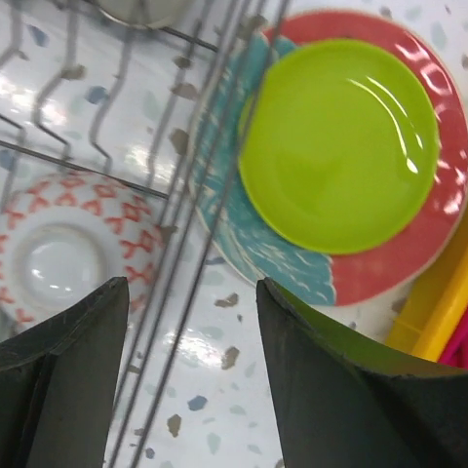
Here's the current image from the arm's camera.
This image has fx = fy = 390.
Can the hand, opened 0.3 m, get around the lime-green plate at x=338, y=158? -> yes
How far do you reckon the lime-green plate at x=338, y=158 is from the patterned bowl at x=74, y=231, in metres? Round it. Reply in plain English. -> The patterned bowl at x=74, y=231 lies at a distance from the lime-green plate at x=338, y=158 of about 0.20 m.
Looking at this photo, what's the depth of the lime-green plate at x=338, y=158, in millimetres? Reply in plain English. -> The z-distance from the camera to the lime-green plate at x=338, y=158 is 290 mm.
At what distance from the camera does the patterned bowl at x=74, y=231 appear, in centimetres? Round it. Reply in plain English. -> The patterned bowl at x=74, y=231 has a depth from the camera of 21 cm.
